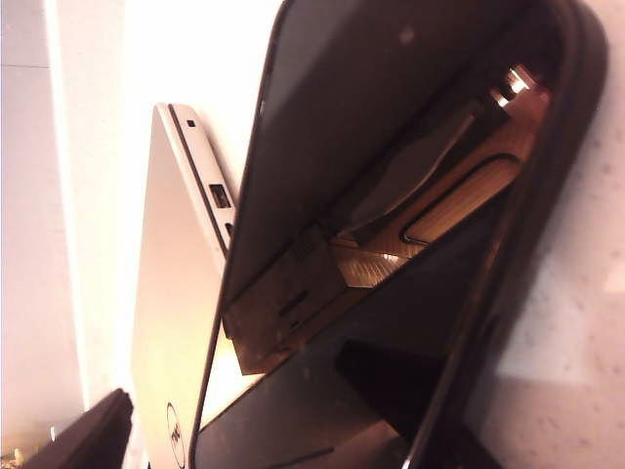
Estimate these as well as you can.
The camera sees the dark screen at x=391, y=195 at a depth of 0.09 m.
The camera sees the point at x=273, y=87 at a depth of 0.12 m.
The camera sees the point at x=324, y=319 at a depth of 0.11 m.
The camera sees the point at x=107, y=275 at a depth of 0.58 m.
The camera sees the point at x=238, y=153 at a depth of 0.18 m.
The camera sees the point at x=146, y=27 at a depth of 0.28 m.
